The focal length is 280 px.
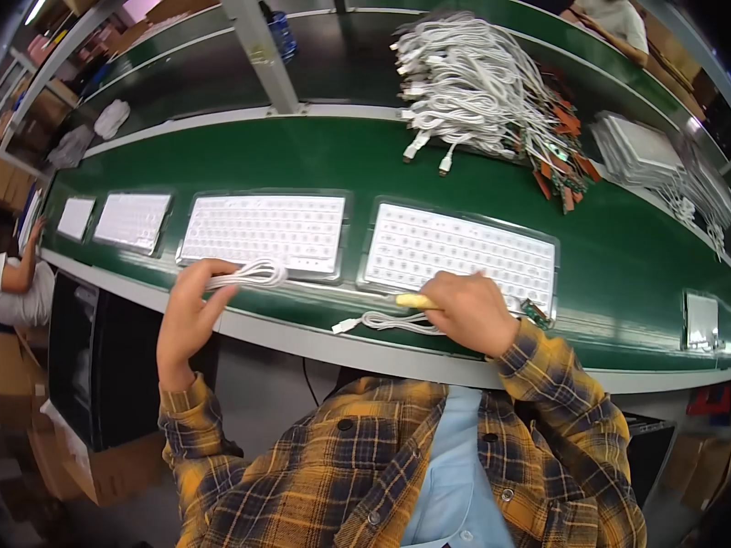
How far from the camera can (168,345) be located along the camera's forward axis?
242 mm

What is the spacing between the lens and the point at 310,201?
1.485 ft

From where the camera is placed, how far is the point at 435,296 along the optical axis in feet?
0.982

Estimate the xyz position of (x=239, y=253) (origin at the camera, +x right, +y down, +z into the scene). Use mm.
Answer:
(-209, -35, 438)

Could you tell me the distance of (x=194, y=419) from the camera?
0.847ft

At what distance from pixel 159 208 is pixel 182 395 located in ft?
1.447

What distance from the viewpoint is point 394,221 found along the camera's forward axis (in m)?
0.432

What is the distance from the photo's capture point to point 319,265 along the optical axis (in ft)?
1.408

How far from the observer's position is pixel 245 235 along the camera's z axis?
0.447 m

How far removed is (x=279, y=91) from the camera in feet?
1.431

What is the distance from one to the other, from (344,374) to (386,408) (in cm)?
29.9

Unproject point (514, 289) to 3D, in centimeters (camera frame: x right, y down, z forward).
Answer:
(23.1, 2.2, 39.2)

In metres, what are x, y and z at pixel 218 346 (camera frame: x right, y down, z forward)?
(-0.682, 0.335, 1.157)

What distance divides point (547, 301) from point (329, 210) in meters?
0.385

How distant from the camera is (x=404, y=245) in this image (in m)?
0.422

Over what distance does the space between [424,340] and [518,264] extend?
19.4cm
